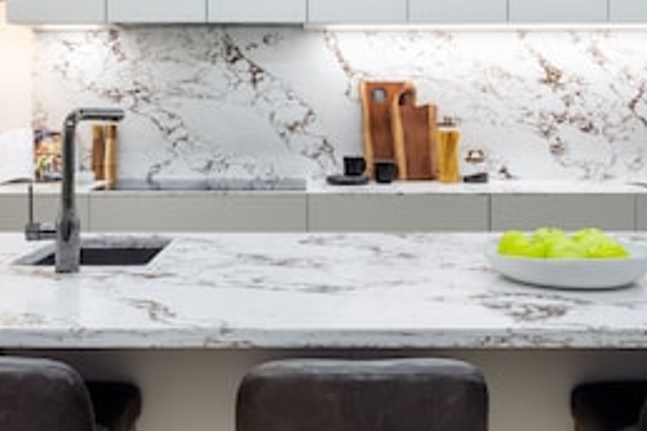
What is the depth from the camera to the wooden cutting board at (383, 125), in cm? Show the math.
Edge pixels: (370, 80), (370, 173)
True size parallel to the image plane ≈ 40.6 cm
Size in pixels = 173 - 80 = 93 px
Focal length ≈ 830 px
Distance from the camera = focal length * true size / size in pixels = 830 * 40.6 / 93 = 362.3 cm
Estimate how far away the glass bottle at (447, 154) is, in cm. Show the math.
Edge pixels: (447, 117), (449, 183)
True size parallel to the image plane ≈ 28.3 cm
Size in pixels = sqrt((449 - 447)^2 + (183 - 117)^2) = 66 px
Distance from the camera = focal length * true size / size in pixels = 830 * 28.3 / 66 = 355.9 cm
